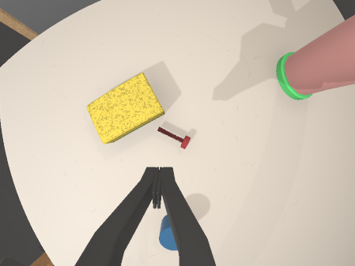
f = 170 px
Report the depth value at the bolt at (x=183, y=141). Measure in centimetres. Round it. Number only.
24
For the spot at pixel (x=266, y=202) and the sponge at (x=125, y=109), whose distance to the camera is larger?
spot at pixel (x=266, y=202)
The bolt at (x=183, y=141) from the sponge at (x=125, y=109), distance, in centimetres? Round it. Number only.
9
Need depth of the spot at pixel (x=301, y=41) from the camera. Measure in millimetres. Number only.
263
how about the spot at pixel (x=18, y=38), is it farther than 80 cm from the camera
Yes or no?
yes
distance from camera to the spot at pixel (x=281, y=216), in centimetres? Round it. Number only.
27
